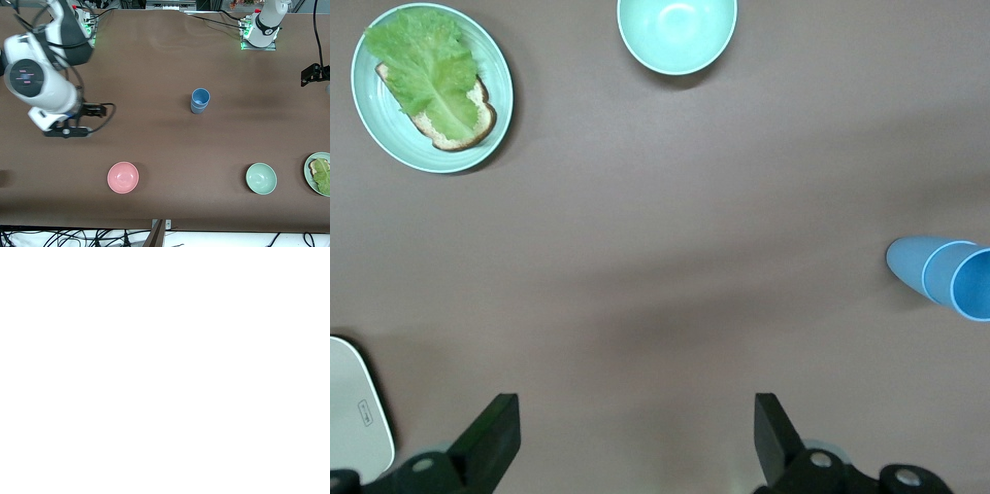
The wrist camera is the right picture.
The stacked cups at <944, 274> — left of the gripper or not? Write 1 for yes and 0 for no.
0

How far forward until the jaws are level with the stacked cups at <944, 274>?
10.3 inches

